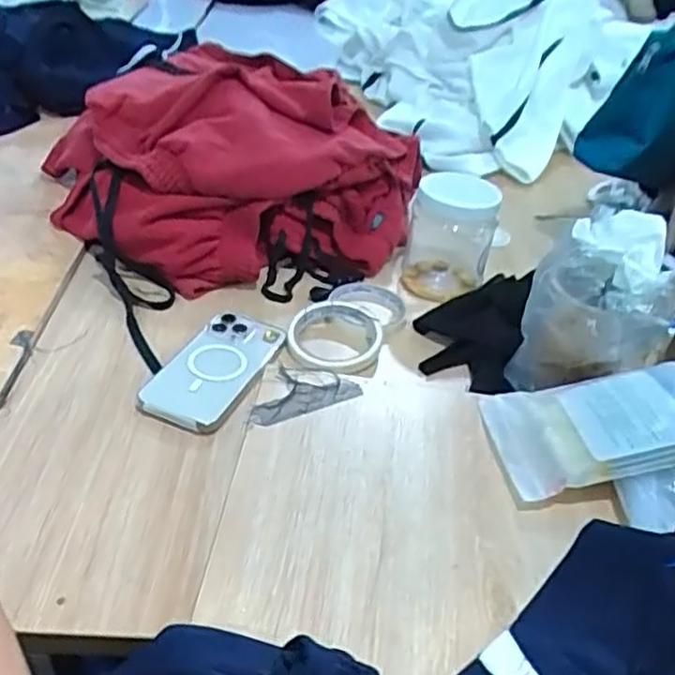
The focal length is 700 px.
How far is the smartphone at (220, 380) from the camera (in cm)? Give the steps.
Edge pixels: (252, 319), (169, 423)
Physical size across the view ≈ 12.4 cm
Size in pixels = √((252 - 169)² + (423 - 319)²) = 133 px
Depth = focal length × physical size / size in pixels = 700 × 12.4 / 133 = 65.3 cm
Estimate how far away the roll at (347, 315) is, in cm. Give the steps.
Edge pixels: (286, 337), (383, 337)
Physical size across the view ≈ 9.8 cm
Size in pixels = 383 - 286 = 97 px
Depth = focal length × physical size / size in pixels = 700 × 9.8 / 97 = 70.7 cm
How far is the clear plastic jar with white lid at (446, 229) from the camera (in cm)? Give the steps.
Edge pixels: (461, 172), (438, 302)
Physical size across the view ≈ 15.2 cm
Size in pixels = √((461 - 438)² + (302 - 172)²) = 132 px
Depth = focal length × physical size / size in pixels = 700 × 15.2 / 132 = 80.6 cm
